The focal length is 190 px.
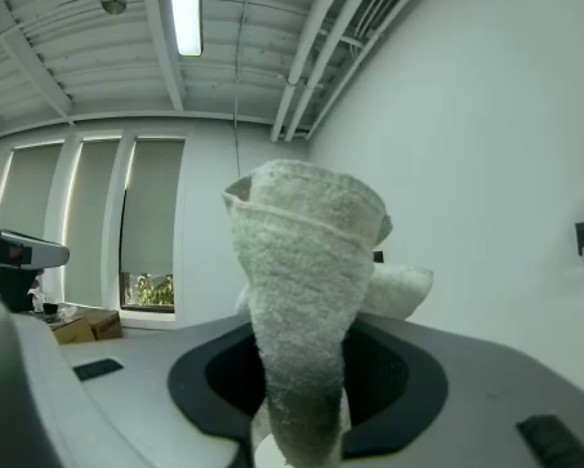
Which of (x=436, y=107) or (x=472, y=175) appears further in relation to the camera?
(x=436, y=107)

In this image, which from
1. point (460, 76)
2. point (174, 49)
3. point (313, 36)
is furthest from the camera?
point (174, 49)

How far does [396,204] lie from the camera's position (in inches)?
41.37

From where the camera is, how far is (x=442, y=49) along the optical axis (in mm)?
545

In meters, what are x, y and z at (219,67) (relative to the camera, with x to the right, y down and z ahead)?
(-0.797, -1.706, 1.550)

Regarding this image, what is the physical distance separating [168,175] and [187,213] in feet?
1.953

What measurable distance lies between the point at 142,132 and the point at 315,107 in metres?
2.332

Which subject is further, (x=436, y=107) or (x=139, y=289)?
(x=139, y=289)

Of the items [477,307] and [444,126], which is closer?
[477,307]

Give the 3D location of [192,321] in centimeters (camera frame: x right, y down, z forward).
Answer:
(-107.1, 96.5, 195.5)

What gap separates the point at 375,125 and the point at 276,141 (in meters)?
1.592

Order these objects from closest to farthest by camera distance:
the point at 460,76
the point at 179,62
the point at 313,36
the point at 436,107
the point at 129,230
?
the point at 460,76, the point at 436,107, the point at 313,36, the point at 179,62, the point at 129,230

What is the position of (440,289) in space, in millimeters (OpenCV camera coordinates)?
(701, 287, 784)

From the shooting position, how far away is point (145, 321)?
5.797 ft

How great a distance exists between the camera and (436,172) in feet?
2.521

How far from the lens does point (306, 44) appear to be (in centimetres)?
102.8

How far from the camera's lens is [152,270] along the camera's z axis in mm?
2033

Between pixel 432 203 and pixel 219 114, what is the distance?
2.398m

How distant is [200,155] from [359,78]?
196.4 centimetres

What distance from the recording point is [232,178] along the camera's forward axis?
7.381ft

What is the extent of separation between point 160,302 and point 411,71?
3150 mm

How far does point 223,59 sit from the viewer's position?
4.781 ft

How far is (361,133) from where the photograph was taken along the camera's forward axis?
1.328 meters
